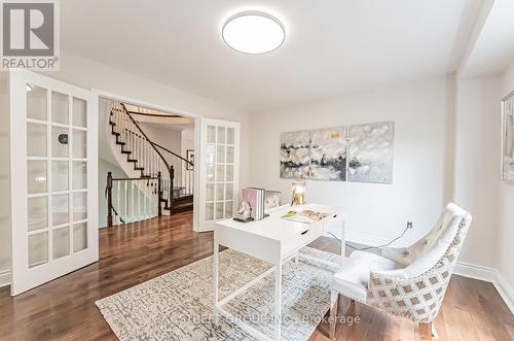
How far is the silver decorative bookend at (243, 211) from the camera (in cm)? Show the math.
Endpoints: (243, 200), (243, 222)
True span ≈ 17.7 cm
Span in the image = 222 − 200 = 22 px
Focal length ≈ 210 px
Depth = focal length × true span ÷ span in the image = 210 × 17.7 ÷ 22 = 169.0 cm
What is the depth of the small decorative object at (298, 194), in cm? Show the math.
Endpoints: (298, 181), (298, 205)
True span ≈ 27.6 cm
Span in the image = 205 − 181 = 24 px
Depth = focal length × true span ÷ span in the image = 210 × 27.6 ÷ 24 = 241.5 cm
